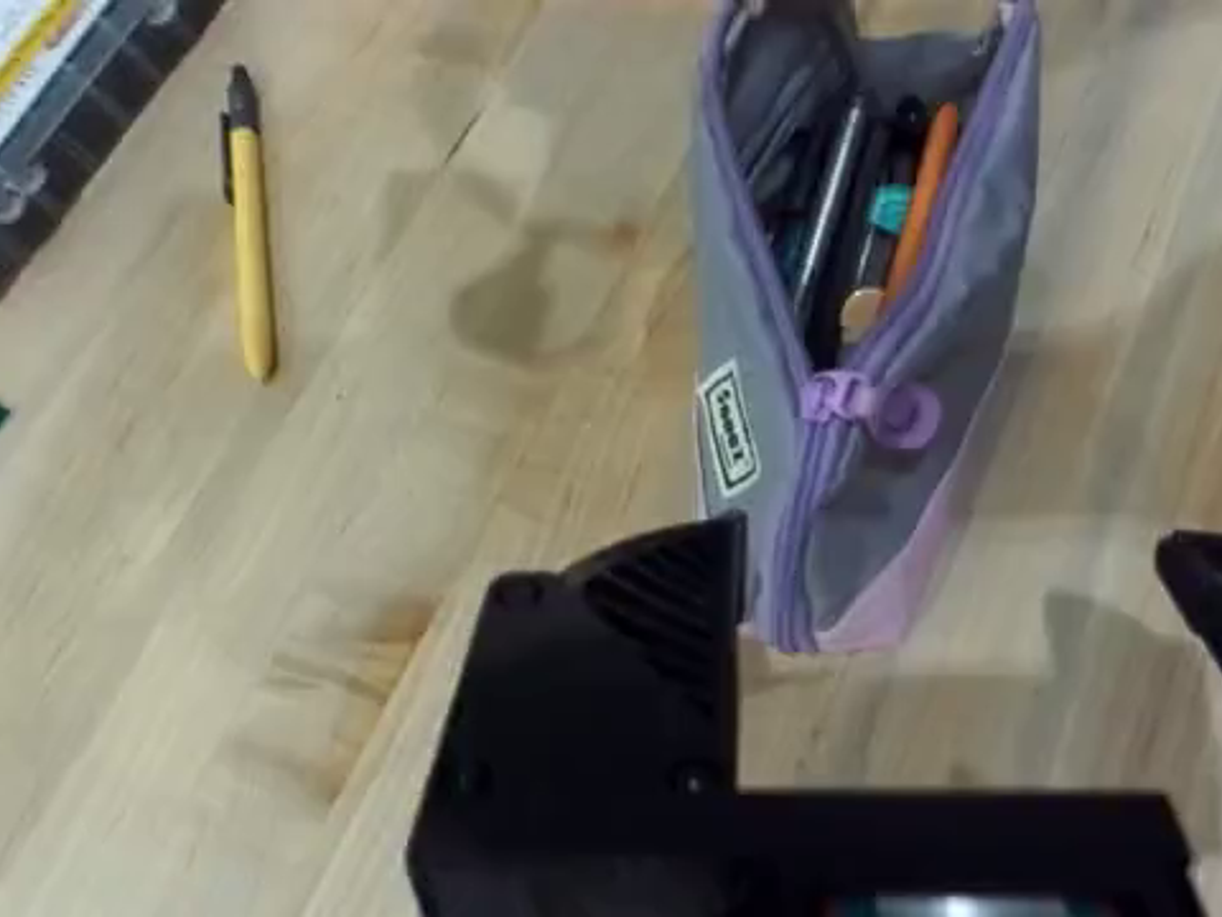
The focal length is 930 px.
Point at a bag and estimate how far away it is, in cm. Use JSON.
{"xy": [831, 444], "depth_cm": 24.8}
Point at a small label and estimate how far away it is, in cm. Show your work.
Pixel: (734, 449)
Endpoints: (715, 372), (742, 491)
Size in the image = √((742 - 715)² + (491 - 372)²) = 122 px
Actual size ≈ 4.0 cm
Depth = focal length · actual size / size in the image = 930 · 4.0 / 122 = 30.5 cm
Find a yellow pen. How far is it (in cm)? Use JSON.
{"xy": [240, 118], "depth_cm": 39.0}
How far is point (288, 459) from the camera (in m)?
0.35
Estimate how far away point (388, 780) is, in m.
0.31
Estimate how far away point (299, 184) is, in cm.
38.8
